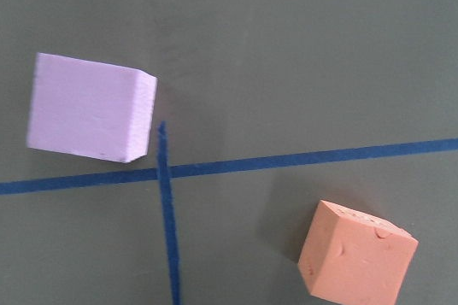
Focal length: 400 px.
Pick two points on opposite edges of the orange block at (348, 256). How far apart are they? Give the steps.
Real span ≈ 8.0 cm
Endpoints: (304, 242), (403, 275)
Span in the image = √((403 - 304)² + (275 - 242)²) = 104 px
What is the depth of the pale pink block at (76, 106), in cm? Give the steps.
Real span ≈ 7.8 cm
Endpoints: (31, 99), (150, 119)
Span in the image = √((150 - 31)² + (119 - 99)²) = 121 px
Depth = focal length × real span / span in the image = 400 × 7.8 / 121 = 25.8 cm
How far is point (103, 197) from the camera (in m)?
0.317
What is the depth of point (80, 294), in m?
0.327
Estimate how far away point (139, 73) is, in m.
0.249
